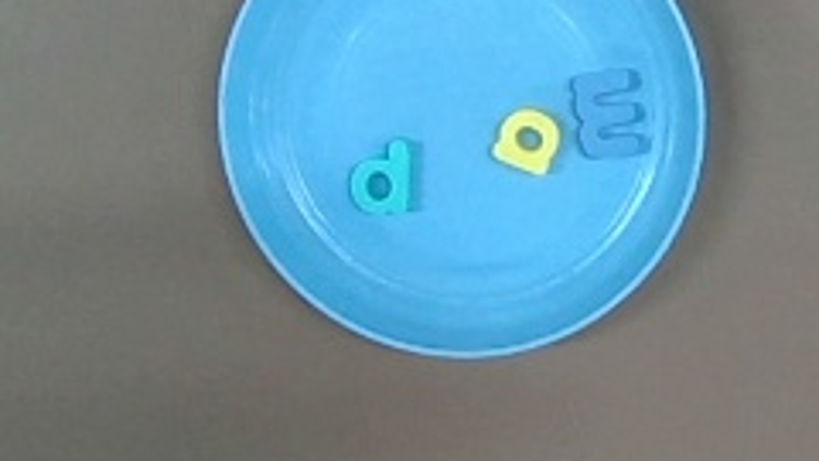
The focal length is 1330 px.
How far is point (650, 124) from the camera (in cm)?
55.5
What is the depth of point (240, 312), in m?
0.572
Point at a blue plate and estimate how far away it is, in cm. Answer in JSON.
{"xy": [458, 70], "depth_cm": 55.6}
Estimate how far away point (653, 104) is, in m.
0.554
